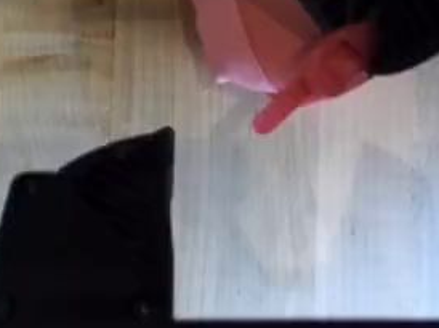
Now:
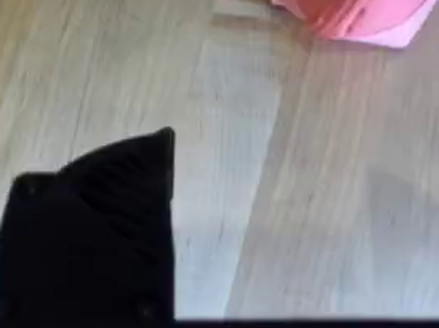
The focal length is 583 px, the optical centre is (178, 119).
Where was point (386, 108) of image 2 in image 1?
[231, 140]
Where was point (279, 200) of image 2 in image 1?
hidden
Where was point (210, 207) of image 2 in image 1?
hidden
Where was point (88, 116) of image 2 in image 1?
out of view
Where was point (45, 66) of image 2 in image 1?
out of view
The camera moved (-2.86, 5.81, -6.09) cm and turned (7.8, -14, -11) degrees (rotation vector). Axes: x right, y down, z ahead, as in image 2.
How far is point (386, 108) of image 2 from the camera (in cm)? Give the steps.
Same point in image 1: (231, 140)
Lens distortion: small
With the camera's turn undone = (231, 140) rotated by (-7.8, 14, 11) degrees = (369, 248)
Disparity in y = 248 - 108 = 140 px
Pixels from centre = 248 - 119 = 129 px
Depth = (focal length * move down - pixels from centre * move ahead) / disparity = (583 * 5.81 - 129 * (-6.09)) / 140 = (3387.23 - (-785.61)) / 140 = 4172.84 / 140 = 29.8 cm
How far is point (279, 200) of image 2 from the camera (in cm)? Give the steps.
Same point in image 1: hidden, so can't triangulate
Depth ≈ 28.7 cm
